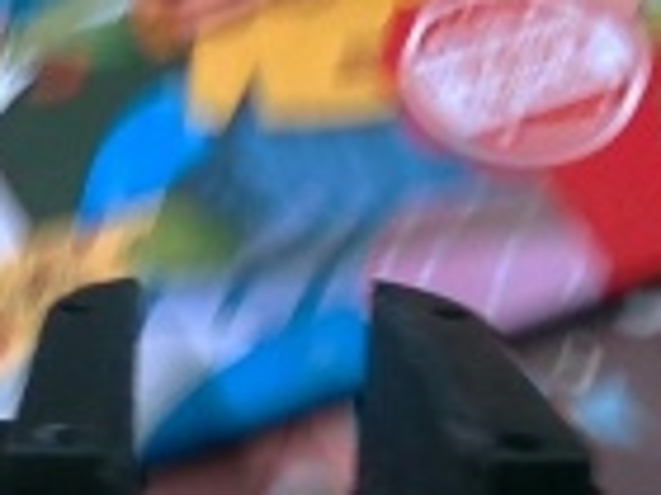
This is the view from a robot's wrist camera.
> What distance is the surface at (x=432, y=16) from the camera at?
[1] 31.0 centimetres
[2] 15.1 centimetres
[2] 15.1 centimetres
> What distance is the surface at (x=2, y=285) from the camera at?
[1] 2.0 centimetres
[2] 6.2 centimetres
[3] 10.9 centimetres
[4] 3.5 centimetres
[3] 10.9 centimetres
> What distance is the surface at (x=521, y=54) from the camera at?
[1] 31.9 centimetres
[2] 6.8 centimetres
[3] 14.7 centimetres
[3] 14.7 centimetres
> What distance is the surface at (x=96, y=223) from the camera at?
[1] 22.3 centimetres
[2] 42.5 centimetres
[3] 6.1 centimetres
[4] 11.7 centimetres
[4] 11.7 centimetres
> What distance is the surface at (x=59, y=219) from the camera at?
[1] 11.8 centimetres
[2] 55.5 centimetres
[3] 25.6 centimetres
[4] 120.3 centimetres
[1] 11.8 centimetres
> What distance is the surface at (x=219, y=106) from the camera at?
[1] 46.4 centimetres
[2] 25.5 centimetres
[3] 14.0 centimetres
[3] 14.0 centimetres
